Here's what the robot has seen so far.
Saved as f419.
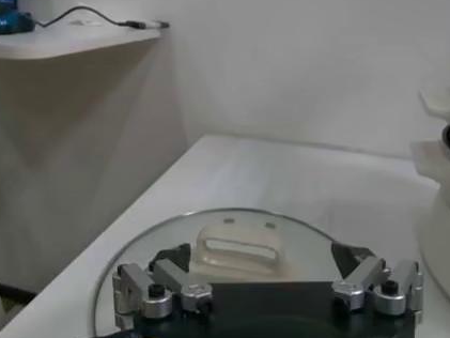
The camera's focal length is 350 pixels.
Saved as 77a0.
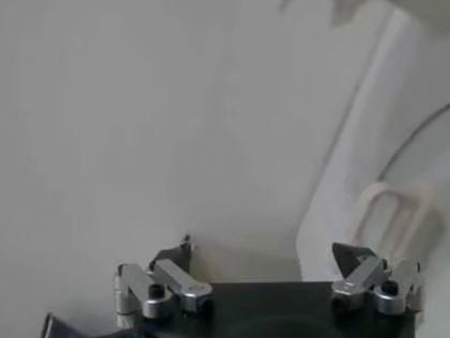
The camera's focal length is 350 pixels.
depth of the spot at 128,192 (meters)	0.773
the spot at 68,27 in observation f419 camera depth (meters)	0.660
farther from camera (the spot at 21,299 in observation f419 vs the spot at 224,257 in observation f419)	spot at 21,299 in observation f419
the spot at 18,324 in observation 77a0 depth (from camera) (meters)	0.899
